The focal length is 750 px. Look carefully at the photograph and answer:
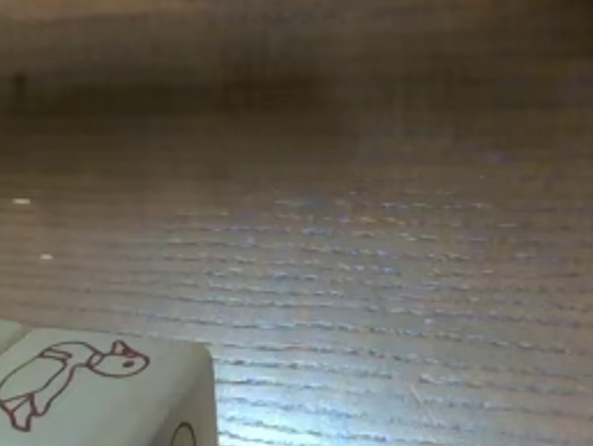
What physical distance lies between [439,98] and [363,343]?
63 mm

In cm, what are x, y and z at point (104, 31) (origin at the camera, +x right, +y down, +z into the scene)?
(-5.3, -5.3, 20.4)

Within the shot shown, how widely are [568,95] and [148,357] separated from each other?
0.12m

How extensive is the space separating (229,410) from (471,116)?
9.7cm

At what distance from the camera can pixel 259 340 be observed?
198 mm

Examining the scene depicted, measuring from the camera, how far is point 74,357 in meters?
0.10

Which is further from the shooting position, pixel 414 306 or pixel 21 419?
pixel 414 306

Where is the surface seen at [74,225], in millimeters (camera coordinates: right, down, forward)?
(-63, 1, 207)

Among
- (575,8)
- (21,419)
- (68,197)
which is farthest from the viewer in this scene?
(68,197)

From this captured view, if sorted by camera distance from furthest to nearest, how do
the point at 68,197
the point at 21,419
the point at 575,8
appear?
the point at 68,197, the point at 575,8, the point at 21,419

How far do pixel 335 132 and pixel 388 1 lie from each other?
0.03 m

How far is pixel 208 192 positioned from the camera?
0.654 feet

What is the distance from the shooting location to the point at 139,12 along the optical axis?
202 mm

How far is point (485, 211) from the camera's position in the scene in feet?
0.61

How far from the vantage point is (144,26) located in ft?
0.66

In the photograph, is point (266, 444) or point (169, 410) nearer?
point (169, 410)

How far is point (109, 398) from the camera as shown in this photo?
0.302 ft

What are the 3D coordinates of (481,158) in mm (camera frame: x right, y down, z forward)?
(43, -15, 186)

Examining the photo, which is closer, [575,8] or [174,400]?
[174,400]

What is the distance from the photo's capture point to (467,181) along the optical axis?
0.19 metres

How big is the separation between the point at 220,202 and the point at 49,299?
0.193 feet

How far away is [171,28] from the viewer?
0.656ft
